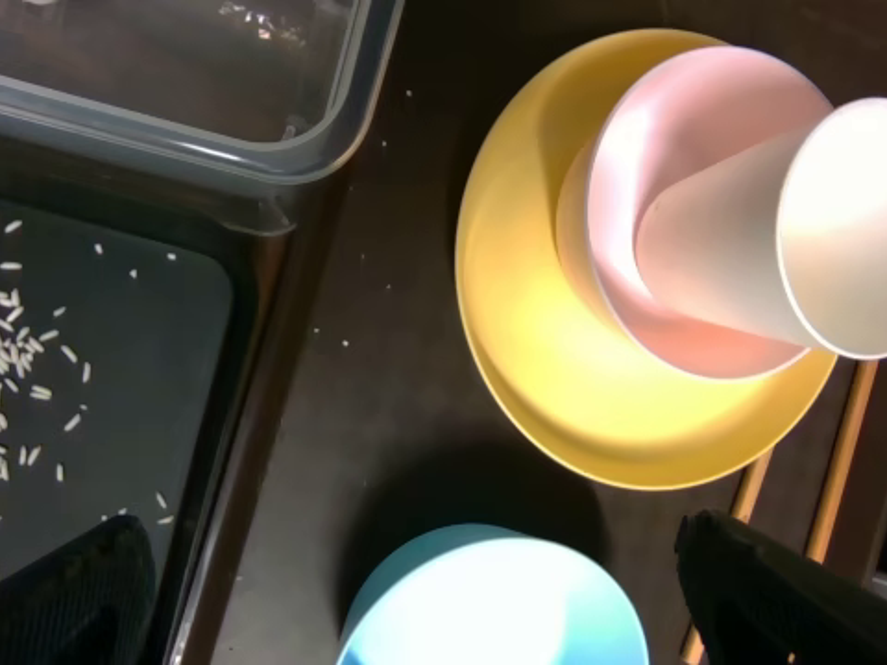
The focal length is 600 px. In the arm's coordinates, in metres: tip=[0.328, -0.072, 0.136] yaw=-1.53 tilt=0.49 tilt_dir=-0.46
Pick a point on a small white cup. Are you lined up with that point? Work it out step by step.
Small white cup: at (802, 242)
Going straight down, the gripper lands at: (317, 408)
Offset right in the image ≈ 0.154 m
Offset up in the image ≈ 0.063 m
Image right, in the arm's axes = (cos(yaw), sin(yaw)) = (cos(-1.53), sin(-1.53)) = (0.041, -0.999)
Image up, in the arm's axes = (-sin(yaw), cos(yaw)) = (0.999, 0.041)
Move = offset right × image right + offset up × image up = 0.154 × (0.041, -0.999) + 0.063 × (0.999, 0.041) = (0.069, -0.151) m
Target = tip + move = (0.328, -0.072) + (0.069, -0.151) = (0.397, -0.223) m
Distance to move = √(0.069² + (-0.151)²) = 0.166 m
Lined up (within 0.02 m)? 0.166 ≥ 0.02, so no
